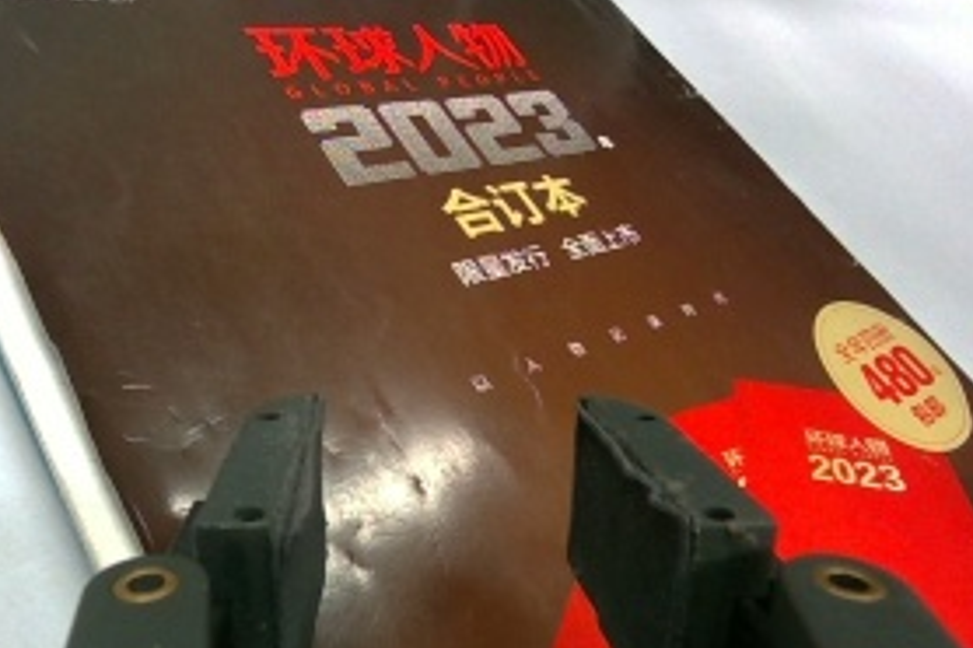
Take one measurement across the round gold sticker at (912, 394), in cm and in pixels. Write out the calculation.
True size ≈ 4.4 cm
Endpoints: (826, 308), (962, 444)
Apparent size = √((962 - 826)² + (444 - 308)²) = 192 px
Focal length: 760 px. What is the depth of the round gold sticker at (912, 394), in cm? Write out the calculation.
Distance from the camera = focal length · true size / apparent size = 760 · 4.4 / 192 = 17.4 cm
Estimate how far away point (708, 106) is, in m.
0.23
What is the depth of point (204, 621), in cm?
6.3
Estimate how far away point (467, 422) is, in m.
0.13
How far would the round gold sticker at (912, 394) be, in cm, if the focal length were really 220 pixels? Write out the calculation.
Distance from the camera = focal length · true size / apparent size = 220 · 4.4 / 192 = 5.0 cm
